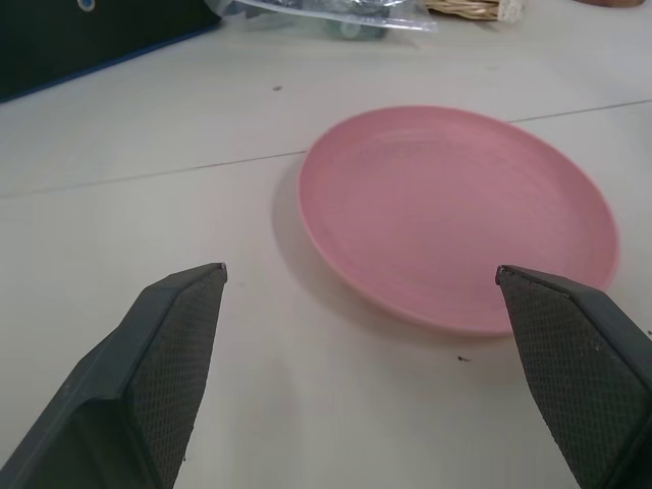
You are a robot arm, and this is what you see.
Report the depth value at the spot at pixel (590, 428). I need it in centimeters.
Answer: 6.8
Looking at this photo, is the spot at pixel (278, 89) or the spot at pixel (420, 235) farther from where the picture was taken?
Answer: spot at pixel (278, 89)
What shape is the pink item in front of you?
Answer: Round, like a disc
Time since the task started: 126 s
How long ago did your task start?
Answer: 126 seconds ago
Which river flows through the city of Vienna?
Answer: The Danube flows through Vienna.
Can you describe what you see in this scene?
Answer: A pink plate rests on a white surface that has a thin seam running across it. My two dark gripper fingers reach in from the lower left and lower right. Along the top edge are a dark object, some clear plastic packaging and part of something woven.
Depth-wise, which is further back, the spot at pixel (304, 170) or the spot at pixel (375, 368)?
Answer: spot at pixel (304, 170)
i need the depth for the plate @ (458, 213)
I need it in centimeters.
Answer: 27.7
